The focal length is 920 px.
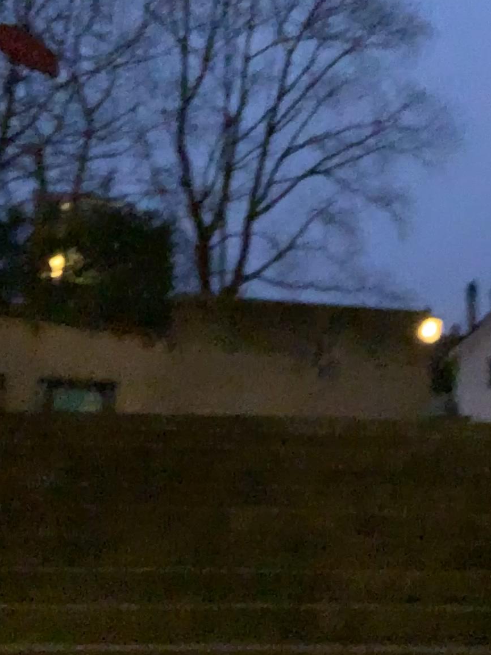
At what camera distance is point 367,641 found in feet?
13.3

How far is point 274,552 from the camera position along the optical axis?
4920 mm

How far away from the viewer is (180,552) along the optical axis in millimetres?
4900

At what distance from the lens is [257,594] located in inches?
175

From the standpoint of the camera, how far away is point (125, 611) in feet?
14.1
